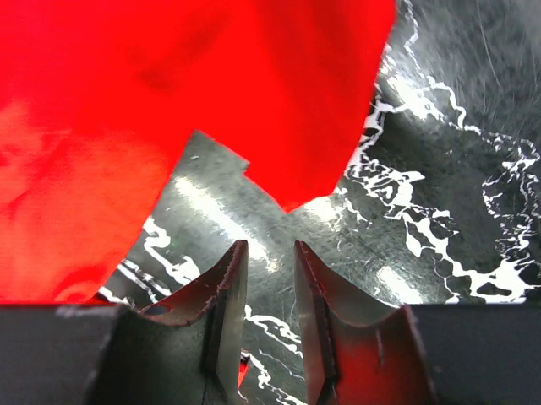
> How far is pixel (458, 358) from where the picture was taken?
The range from the camera to pixel (458, 358) is 3.1 centimeters.
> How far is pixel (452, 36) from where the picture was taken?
The range from the camera to pixel (452, 36) is 12.1 centimeters.
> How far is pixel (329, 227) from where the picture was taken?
The range from the camera to pixel (329, 227) is 17.8 centimeters.
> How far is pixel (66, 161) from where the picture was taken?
The range from the camera to pixel (66, 161) is 17.3 centimeters.
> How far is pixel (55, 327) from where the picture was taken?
The range from the camera to pixel (55, 327) is 3.3 centimeters.
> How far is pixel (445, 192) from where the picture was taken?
The range from the camera to pixel (445, 192) is 15.5 centimeters.
